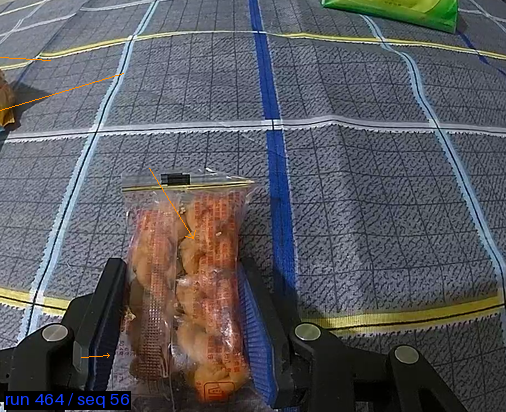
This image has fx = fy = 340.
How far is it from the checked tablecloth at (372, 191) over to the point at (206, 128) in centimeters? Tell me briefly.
9.3 cm or so.

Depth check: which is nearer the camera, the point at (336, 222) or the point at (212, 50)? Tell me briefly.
Looks like the point at (336, 222).

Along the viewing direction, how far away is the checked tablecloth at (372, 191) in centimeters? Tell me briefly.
15.6 cm from the camera.

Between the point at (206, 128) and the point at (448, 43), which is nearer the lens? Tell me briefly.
The point at (206, 128), it seems.

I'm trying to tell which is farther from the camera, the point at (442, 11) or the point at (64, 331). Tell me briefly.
The point at (442, 11) lies farther out.

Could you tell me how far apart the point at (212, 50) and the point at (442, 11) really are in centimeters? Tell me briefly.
It comes to 21.8 cm.

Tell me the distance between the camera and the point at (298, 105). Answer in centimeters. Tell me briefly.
Roughly 19.2 cm from the viewpoint.

